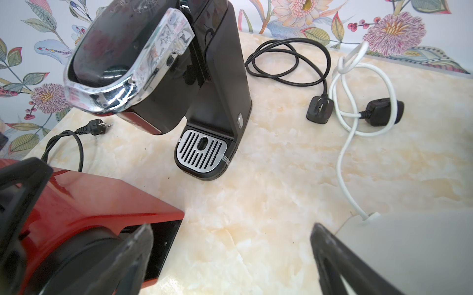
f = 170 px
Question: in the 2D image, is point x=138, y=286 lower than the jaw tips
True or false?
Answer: True.

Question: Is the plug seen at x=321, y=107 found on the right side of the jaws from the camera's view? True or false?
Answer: true

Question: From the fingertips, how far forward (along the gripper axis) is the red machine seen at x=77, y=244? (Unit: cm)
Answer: Looks like 1.7 cm.

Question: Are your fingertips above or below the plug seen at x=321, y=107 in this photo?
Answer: The fingertips appear below the plug seen at x=321, y=107 in the photo.

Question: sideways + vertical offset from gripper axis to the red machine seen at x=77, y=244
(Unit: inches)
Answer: It's 4.7 in to the left and 1.4 in down.

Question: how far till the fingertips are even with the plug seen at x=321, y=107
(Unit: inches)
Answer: Around 9.3 in forward.

